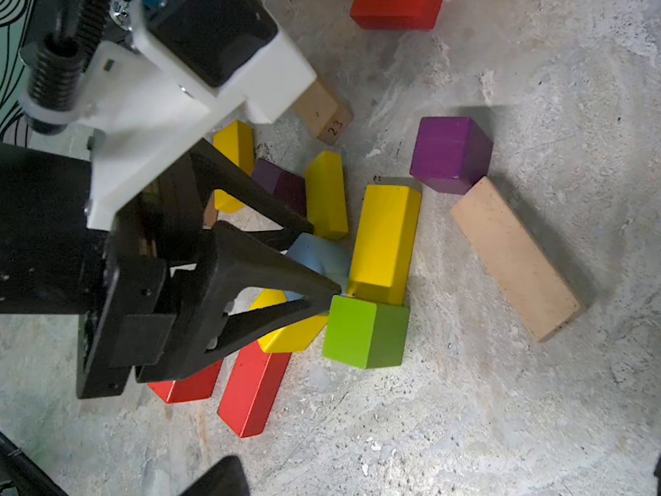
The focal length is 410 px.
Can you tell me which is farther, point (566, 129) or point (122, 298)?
point (566, 129)

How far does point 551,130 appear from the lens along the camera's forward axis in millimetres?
187

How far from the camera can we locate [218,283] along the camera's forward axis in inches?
6.88

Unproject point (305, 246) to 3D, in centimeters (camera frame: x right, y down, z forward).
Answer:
(-1.1, -0.1, 24.5)

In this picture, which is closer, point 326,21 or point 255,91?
point 255,91

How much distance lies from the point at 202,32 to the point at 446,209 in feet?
0.442

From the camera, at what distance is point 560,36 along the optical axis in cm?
19.2

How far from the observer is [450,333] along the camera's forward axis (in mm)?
207

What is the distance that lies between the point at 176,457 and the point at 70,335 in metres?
0.204

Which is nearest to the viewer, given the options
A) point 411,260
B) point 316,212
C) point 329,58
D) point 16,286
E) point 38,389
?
point 16,286

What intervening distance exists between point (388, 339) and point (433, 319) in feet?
0.084

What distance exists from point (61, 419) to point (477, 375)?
41.1 cm

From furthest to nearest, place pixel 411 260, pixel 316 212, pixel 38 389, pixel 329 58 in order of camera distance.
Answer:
pixel 38 389 > pixel 329 58 > pixel 316 212 > pixel 411 260

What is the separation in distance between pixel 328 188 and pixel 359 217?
2.5 centimetres

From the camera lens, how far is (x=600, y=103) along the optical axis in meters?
0.173

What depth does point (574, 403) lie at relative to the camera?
161mm

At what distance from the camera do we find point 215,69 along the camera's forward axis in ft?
0.487

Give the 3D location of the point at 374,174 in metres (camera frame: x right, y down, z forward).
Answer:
(0.029, -0.043, 0.259)

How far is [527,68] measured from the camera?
0.202 metres

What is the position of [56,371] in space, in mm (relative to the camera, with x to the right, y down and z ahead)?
(-248, 109, 481)

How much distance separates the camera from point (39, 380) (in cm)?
50.1

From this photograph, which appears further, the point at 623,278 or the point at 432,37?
the point at 432,37

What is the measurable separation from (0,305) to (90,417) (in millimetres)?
292
